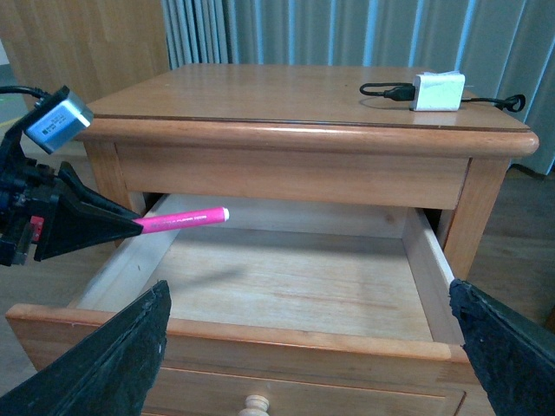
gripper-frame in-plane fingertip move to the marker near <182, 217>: left 10 cm; down 9 cm
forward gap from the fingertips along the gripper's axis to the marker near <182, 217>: 19 cm
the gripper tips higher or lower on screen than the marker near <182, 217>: lower
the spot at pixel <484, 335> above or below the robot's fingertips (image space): below
